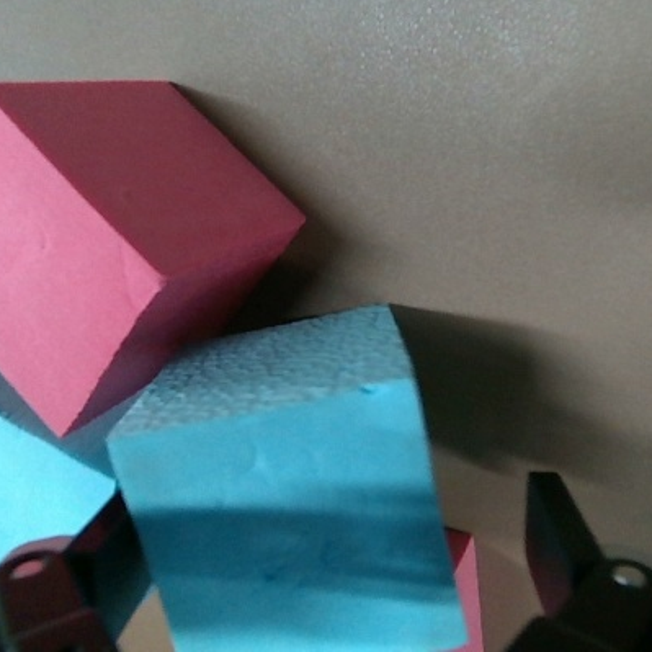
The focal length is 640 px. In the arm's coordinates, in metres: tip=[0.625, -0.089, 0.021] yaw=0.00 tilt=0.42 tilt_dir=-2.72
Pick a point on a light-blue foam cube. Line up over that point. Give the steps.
Light-blue foam cube: pixel (280, 513)
Going straight down, the gripper lands at: (349, 506)
Gap right in the picture ≈ 0.003 m
Gap up in the picture ≈ 0.023 m
Picture right, in the arm's axes = (cos(yaw), sin(yaw)) = (cos(0.00), sin(0.00)) = (1.000, 0.000)
Picture up, in the arm's axes = (-sin(yaw), cos(yaw)) = (0.000, 1.000)
Move = gap right × picture right + gap up × picture up = 0.003 × (1.000, 0.000) + 0.023 × (0.000, 1.000) = (0.003, 0.023) m
New position = tip + move = (0.625, -0.089) + (0.003, 0.023) = (0.628, -0.066) m
Length of the move = √(0.003² + 0.023²) = 0.023 m
Lined up to begin with (within 0.02 m)? 0.023 ≥ 0.02, so no
